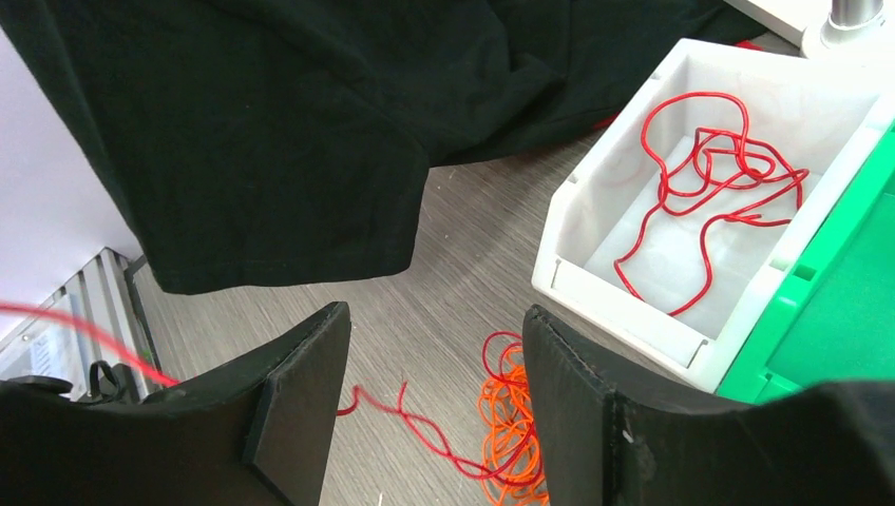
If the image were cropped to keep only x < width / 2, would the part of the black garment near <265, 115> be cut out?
no

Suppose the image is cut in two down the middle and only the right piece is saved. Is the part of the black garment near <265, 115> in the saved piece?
no

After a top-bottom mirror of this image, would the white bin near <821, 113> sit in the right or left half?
right

